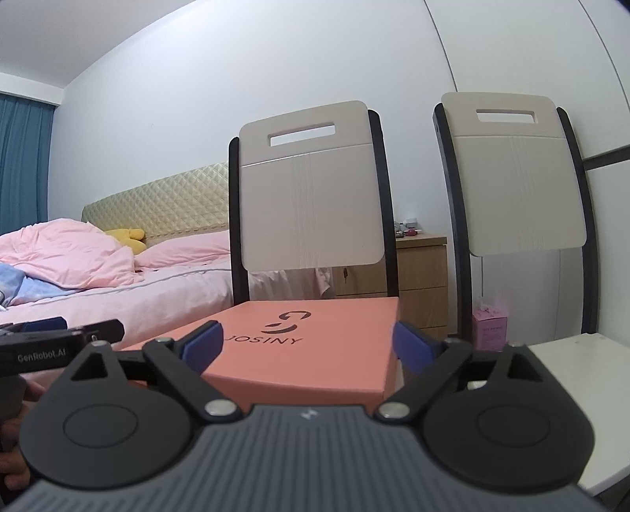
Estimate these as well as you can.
**I need to know which is nearer the camera, the surface at 130,73 or the surface at 193,198.**
the surface at 193,198

**I need to know which is nearer the camera, the surface at 500,280 or the surface at 134,36.**
the surface at 500,280

**I need to know which is nearer the camera, the surface at 208,26 or the surface at 358,138.**
the surface at 358,138

**Tell me how far it is between the surface at 208,26 and the surface at 500,280. (Unit: cm)**
243cm

**depth of the surface at 552,164
(Unit: cm)**
42cm

**Between the surface at 134,36 and the surface at 552,164, what's the distance (cm)?**
309cm

**How far does the surface at 358,138 sit from the surface at 193,198 (cm)?**
119cm

